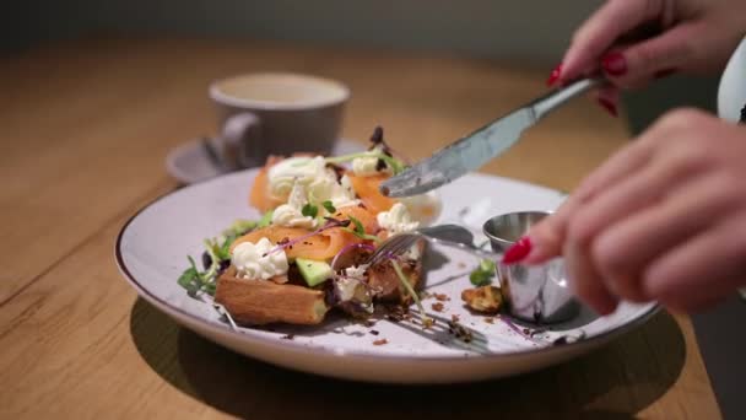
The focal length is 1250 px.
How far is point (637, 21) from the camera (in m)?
0.694
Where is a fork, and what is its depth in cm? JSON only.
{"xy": [431, 236], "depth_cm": 61.9}
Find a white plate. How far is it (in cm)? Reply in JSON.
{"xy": [340, 335], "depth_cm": 60.1}
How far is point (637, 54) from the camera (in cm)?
69.5
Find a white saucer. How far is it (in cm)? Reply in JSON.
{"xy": [203, 166], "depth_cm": 87.7}
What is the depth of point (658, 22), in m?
0.714
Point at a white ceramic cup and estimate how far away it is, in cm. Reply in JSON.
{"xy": [276, 116], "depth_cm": 85.3}
